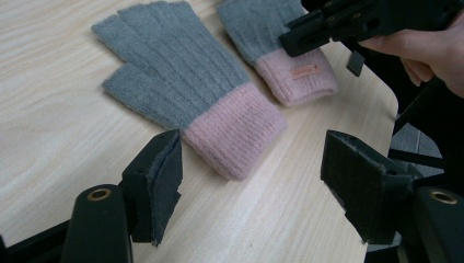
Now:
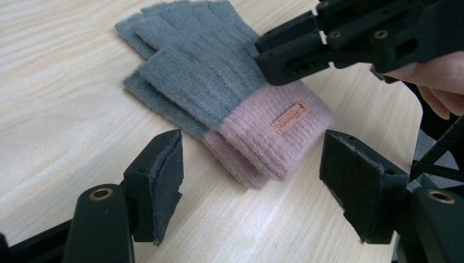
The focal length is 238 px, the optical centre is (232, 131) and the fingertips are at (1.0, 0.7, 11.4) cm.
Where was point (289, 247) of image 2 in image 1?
[264, 245]
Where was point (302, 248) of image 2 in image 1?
[277, 246]
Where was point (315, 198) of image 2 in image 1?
[291, 196]
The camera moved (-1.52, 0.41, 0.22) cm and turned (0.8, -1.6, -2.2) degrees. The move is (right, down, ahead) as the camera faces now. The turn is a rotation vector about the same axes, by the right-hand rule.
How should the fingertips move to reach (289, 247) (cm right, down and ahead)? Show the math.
Match in image 1: (264, 245)
Lens distortion: small
Corrected for the turn = (264, 245) rotated by (-0.8, 1.6, 2.2) degrees = (267, 251)
Parallax in x = 267 − 289 = -22 px
Pixels from centre = 267 − 232 = 35 px
Depth = (focal length × move right − pixels from centre × move ahead) ÷ parallax = (238 × (-1.52) − 35 × 0.22) ÷ (-22) = (-361.76 − 7.7) ÷ (-22) = -369.46 ÷ (-22) = 16.8 cm
Right of the camera = (x − centre x) × depth ÷ focal length = (289 − 232) × 16.8 ÷ 238 = 4.0 cm
Down from the camera = (y − centre y) × depth ÷ focal length = (247 − 131) × 16.8 ÷ 238 = 8.2 cm
From the fingertips = (right, down, depth) − fingertips = (4.0, 8.2, 16.8) − (1.0, 0.7, 11.4) = (3.0, 7.5, 5.4) cm
Would closing now pinch that exact spot? no
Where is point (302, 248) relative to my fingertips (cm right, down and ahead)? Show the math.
Match in image 1: (277, 246)
Lens distortion: small
Corrected for the turn = (277, 246) rotated by (-0.8, 1.6, 2.2) degrees = (280, 253)
Parallax in x = 280 − 302 = -22 px
Pixels from centre = 280 − 232 = 48 px
Depth = (focal length × move right − pixels from centre × move ahead) ÷ parallax = (238 × (-1.52) − 48 × 0.22) ÷ (-22) = (-361.76 − 10.56) ÷ (-22) = -372.32 ÷ (-22) = 16.9 cm
Right of the camera = (x − centre x) × depth ÷ focal length = (302 − 232) × 16.9 ÷ 238 = 5.0 cm
Down from the camera = (y − centre y) × depth ÷ focal length = (248 − 131) × 16.9 ÷ 238 = 8.3 cm
From the fingertips = (right, down, depth) − fingertips = (5.0, 8.3, 16.9) − (1.0, 0.7, 11.4) = (4.0, 7.6, 5.5) cm
Would closing now pinch that exact spot? no
